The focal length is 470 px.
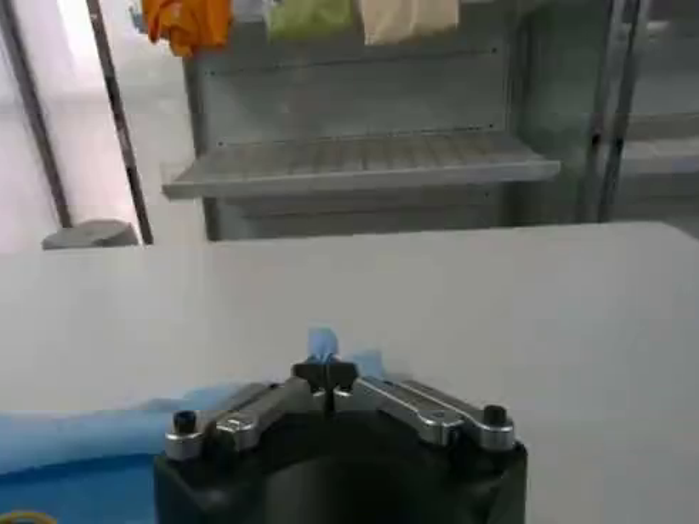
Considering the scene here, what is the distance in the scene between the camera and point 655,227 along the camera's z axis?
53.8 centimetres

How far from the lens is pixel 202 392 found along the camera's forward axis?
311 mm

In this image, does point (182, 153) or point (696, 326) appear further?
point (182, 153)

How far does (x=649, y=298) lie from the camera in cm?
40.4

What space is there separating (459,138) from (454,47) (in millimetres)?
241

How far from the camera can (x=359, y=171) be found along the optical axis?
1.073 m

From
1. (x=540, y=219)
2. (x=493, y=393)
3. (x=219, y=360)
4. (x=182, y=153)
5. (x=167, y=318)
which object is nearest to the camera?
(x=493, y=393)

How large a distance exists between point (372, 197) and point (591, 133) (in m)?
0.627

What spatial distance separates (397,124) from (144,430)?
4.107 feet

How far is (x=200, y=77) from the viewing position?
1338mm

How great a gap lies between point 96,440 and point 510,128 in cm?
133.2

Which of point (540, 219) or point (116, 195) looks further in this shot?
point (116, 195)

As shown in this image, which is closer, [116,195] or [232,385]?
[232,385]

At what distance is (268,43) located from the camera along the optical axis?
51.01 inches

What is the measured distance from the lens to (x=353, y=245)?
0.538 metres

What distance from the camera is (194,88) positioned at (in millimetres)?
1346

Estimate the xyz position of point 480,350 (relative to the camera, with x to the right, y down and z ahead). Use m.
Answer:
(0.094, 0.064, 0.347)

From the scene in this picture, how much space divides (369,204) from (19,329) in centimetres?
112.0

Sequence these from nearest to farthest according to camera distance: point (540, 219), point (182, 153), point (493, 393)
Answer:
point (493, 393) < point (540, 219) < point (182, 153)

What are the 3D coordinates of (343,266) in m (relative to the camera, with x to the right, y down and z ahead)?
(-0.007, 0.005, 0.487)

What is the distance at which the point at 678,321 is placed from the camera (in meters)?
0.372

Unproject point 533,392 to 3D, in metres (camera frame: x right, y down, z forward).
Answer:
(0.115, 0.082, 0.306)

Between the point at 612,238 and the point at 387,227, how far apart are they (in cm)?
96.2
